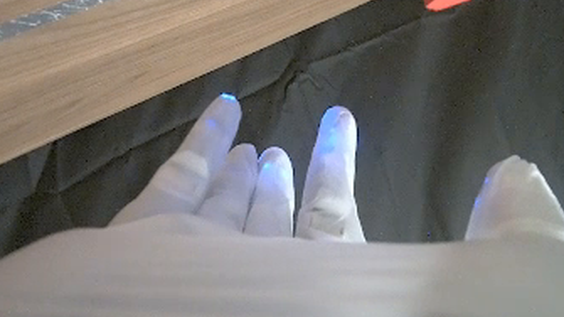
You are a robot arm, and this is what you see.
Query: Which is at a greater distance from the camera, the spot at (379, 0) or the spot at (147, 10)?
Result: spot at (379, 0)
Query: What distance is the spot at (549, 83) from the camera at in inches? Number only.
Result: 32.2
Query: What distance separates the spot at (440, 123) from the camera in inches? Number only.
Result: 28.3
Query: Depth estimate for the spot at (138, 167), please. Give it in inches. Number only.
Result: 21.8
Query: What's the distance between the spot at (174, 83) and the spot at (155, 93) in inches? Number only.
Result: 1.2
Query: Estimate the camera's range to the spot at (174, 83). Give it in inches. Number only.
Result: 22.2
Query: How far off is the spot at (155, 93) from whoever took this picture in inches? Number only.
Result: 22.2
